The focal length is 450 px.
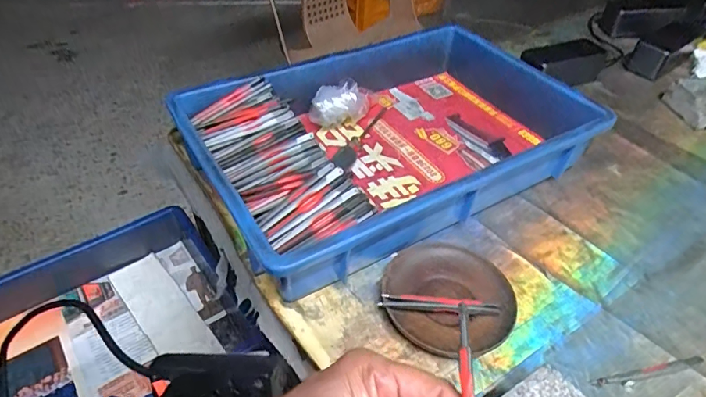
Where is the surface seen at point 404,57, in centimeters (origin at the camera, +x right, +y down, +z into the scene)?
(7.3, -20.0, 64.7)

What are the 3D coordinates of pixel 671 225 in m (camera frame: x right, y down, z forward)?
(0.346, 0.029, 0.495)

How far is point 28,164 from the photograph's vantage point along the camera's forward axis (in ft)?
4.168

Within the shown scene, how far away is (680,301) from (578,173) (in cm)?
18.3

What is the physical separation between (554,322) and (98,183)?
121.9 cm

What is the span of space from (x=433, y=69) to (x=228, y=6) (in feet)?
4.156

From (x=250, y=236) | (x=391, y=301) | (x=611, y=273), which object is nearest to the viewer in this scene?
(x=250, y=236)

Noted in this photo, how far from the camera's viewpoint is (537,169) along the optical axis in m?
0.494

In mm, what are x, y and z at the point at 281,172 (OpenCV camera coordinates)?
(-71, -26, 454)

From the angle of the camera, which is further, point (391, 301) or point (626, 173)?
point (626, 173)

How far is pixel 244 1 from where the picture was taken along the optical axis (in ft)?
5.848

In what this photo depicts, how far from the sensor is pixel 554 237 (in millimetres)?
478

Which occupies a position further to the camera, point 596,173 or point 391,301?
point 596,173

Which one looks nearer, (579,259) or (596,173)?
(579,259)

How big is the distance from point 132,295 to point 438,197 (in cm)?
49.5

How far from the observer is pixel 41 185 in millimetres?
1228

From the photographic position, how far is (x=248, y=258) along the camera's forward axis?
43.5 cm

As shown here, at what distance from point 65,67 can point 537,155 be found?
71.59 inches

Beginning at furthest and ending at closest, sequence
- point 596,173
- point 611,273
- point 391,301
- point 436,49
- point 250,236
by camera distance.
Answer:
point 436,49 > point 596,173 > point 611,273 > point 391,301 > point 250,236

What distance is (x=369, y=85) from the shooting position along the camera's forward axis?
25.43 inches

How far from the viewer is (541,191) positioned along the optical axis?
1.744 feet

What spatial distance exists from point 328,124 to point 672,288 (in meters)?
0.407

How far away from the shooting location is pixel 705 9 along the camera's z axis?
85.5cm
